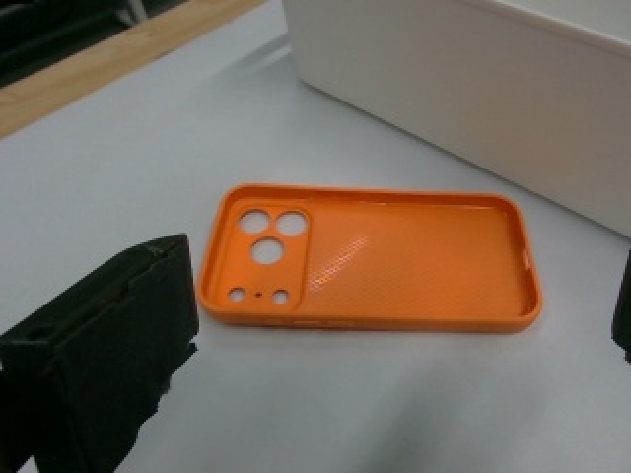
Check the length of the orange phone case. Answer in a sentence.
It's about 15.6 cm long.
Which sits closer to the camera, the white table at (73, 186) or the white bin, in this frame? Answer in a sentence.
Pretty sure it's the white bin.
